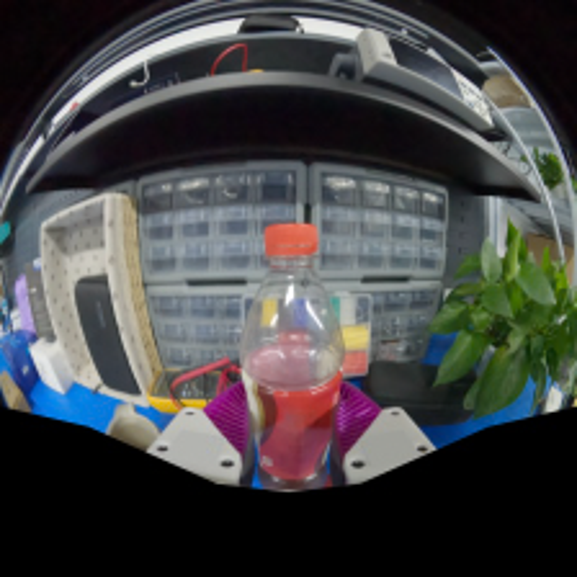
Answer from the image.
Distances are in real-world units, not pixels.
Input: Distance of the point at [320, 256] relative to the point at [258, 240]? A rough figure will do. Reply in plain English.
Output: ~10 centimeters
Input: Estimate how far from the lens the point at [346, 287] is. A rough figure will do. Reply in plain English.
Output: Maybe 36 centimeters.
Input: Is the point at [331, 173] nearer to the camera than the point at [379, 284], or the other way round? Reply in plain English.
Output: The point at [331, 173], by the look of it.
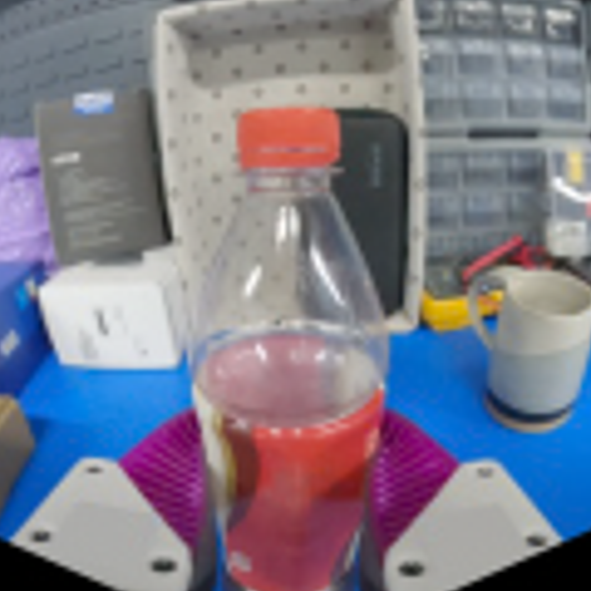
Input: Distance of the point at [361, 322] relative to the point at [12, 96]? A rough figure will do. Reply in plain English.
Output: ~82 centimeters
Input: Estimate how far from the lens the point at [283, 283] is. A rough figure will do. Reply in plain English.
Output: Maybe 9 centimeters.
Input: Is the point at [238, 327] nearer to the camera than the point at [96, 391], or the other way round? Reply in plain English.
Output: The point at [238, 327], by the look of it.
